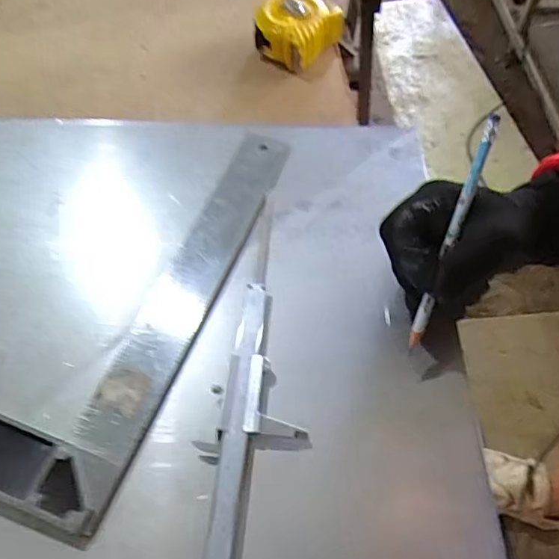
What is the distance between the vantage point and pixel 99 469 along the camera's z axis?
34.2 cm

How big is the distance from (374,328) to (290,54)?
0.318 metres

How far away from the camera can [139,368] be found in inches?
14.85

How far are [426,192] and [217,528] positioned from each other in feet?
0.822

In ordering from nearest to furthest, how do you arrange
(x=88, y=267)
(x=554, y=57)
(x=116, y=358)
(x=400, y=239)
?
(x=400, y=239), (x=116, y=358), (x=88, y=267), (x=554, y=57)

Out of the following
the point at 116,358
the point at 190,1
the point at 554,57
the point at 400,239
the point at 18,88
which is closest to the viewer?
the point at 400,239

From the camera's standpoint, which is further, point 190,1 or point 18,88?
point 190,1

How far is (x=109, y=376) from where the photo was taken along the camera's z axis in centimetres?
37.5

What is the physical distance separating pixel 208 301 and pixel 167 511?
0.147 metres

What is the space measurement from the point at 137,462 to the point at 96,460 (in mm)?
26

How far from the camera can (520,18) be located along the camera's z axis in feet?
5.829

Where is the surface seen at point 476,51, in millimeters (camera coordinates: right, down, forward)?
(719, -834, 1922)

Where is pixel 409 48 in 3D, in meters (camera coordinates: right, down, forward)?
(0.470, -0.831, 1.900)

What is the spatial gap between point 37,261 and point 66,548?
216 mm

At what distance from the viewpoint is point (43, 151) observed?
0.478m

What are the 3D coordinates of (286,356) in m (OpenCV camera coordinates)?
(0.005, 0.057, 0.395)

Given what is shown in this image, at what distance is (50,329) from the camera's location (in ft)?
1.325

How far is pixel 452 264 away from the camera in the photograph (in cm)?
33.3

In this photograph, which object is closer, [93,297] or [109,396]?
[109,396]

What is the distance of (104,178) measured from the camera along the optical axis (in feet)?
1.498

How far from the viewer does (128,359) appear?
382 mm

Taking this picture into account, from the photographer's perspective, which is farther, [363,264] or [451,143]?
[451,143]

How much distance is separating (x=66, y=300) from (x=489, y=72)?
1837mm
